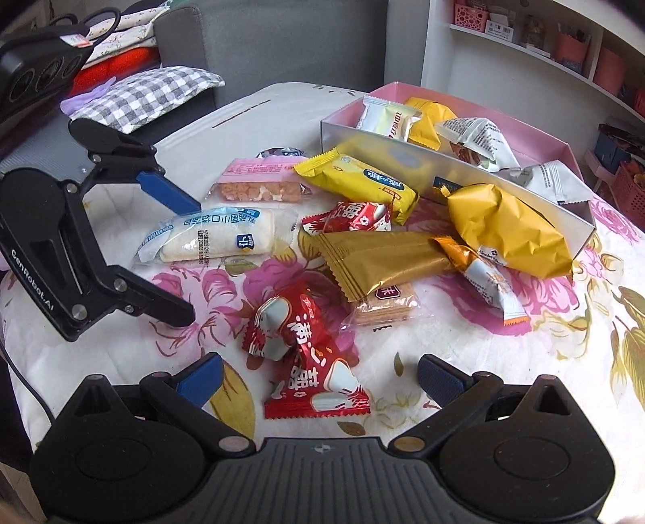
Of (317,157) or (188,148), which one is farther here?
(188,148)

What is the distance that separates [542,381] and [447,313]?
3.89 inches

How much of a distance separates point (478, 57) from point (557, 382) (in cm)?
121.1

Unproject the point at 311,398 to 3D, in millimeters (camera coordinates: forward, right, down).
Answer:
(131, -6, 52)

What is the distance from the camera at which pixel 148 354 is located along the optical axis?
15.8 cm

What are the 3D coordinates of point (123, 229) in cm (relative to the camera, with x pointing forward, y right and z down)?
(22.8, -18.5, -5.2)

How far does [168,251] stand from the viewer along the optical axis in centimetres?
19.1

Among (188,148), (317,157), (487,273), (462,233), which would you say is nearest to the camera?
(487,273)

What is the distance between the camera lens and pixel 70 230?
102 millimetres

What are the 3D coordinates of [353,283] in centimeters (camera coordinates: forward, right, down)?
(13.7, 1.4, -0.1)

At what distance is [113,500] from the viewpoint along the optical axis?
3.2cm

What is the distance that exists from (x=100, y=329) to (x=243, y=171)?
168 millimetres

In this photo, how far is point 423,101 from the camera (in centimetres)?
27.7

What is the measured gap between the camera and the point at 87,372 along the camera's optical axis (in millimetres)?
147

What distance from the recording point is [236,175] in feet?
0.75

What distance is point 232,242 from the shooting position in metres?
0.20

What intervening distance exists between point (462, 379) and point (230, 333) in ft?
0.41

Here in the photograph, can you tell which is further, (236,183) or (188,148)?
(188,148)

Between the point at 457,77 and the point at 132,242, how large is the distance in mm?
1211

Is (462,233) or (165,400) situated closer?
(165,400)

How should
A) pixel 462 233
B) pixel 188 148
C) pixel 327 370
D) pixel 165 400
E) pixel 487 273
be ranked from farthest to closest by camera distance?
1. pixel 188 148
2. pixel 462 233
3. pixel 487 273
4. pixel 327 370
5. pixel 165 400

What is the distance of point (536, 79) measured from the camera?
2.222 feet

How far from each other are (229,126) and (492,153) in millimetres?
313
